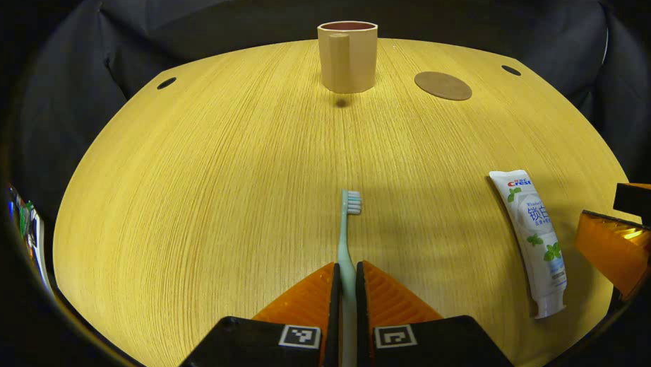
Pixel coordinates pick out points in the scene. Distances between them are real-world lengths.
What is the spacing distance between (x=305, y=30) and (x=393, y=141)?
17.07 inches

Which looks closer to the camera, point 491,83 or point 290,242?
point 290,242

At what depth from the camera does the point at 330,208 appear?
167 millimetres

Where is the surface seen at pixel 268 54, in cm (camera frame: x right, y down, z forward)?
(-12.6, -29.6, 38.5)

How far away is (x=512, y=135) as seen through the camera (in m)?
0.19

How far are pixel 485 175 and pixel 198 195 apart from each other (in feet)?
0.86

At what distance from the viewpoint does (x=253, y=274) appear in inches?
5.51

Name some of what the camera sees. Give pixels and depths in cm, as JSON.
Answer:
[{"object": "empty cup", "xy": [347, 65], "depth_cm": 22.2}, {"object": "toothbrush", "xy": [344, 252], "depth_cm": 14.1}, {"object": "bench", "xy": [198, 150], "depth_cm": 22.2}]

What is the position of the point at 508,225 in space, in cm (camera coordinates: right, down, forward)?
(14.7, 4.1, 13.6)

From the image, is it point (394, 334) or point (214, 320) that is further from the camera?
point (214, 320)

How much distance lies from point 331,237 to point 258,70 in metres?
0.34

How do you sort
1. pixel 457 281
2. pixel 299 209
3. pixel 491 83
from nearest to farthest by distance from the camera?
pixel 457 281
pixel 299 209
pixel 491 83

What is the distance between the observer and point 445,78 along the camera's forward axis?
27.3 cm

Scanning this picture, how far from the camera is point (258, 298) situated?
0.13 metres

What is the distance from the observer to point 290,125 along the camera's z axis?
229 millimetres

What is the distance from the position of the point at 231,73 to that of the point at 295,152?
11.15 inches

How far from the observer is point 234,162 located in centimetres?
20.4

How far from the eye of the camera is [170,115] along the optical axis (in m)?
0.28
